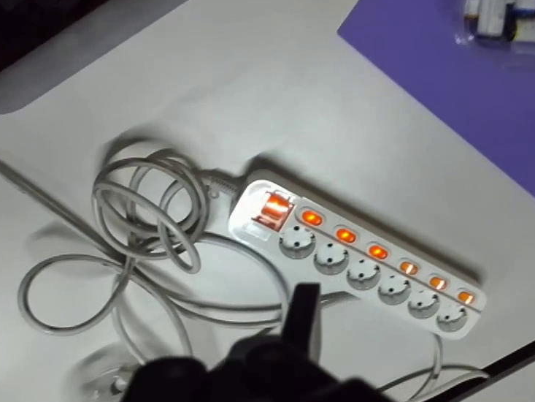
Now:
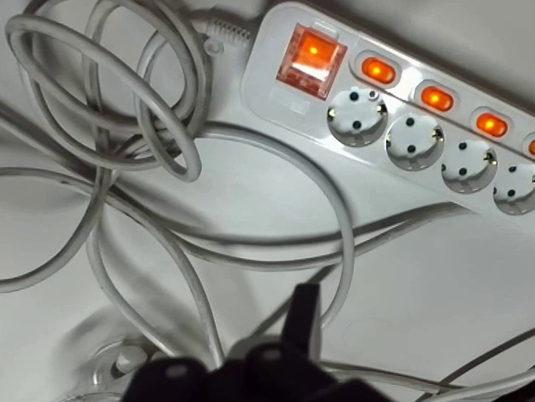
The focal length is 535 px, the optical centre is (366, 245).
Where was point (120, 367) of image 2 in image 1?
[118, 386]
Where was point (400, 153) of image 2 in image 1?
[322, 261]
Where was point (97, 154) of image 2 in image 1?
[128, 248]
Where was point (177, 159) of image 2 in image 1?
[181, 255]
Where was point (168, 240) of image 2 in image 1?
[167, 303]
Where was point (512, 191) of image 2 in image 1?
[391, 289]
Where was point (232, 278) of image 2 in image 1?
[204, 330]
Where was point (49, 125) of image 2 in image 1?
[103, 230]
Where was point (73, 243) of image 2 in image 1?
[109, 305]
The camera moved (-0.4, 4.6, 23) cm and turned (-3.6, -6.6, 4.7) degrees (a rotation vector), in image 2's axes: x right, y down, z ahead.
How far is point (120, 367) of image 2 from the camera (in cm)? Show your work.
Match in image 1: (118, 386)
Lens distortion: small
Corrected for the turn = (118, 386) rotated by (3.6, 6.6, -4.7) degrees = (202, 362)
Shift in x = 202 - 120 = 82 px
Pixels from centre = 202 - 366 = -164 px
Depth = (focal length * move right - pixels from centre * move ahead) / shift = (535 * (-0.4) - (-164) * 23) / 82 = (-214 - (-3772)) / 82 = 3558 / 82 = 43.4 cm
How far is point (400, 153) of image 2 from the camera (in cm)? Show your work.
Match in image 1: (322, 261)
Lens distortion: small
Corrected for the turn = (322, 261) rotated by (3.6, 6.6, -4.7) degrees = (384, 228)
Shift in y = 228 - 153 = 75 px
Pixels from centre = 228 - 245 = -17 px
Depth = (focal length * move down - pixels from centre * move ahead) / shift = (535 * 4.6 - (-17) * 23) / 75 = (2461 - (-391)) / 75 = 2852 / 75 = 38.0 cm
